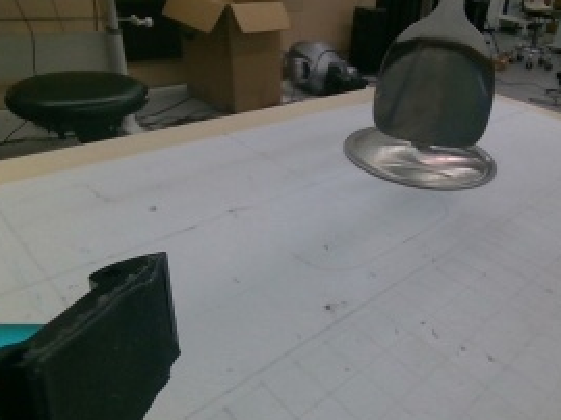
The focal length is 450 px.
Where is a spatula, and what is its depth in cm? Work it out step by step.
Position in the image: (435, 90)
Edges: (383, 67), (493, 75)
Size in the image = sqrt((493 - 383)^2 + (75 - 67)^2) = 110 px
Physical size ≈ 7.5 cm
Depth = focal length * physical size / size in the image = 450 * 7.5 / 110 = 30.7 cm
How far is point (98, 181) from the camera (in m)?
0.34
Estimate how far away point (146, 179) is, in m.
0.35
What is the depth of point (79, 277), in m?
0.25
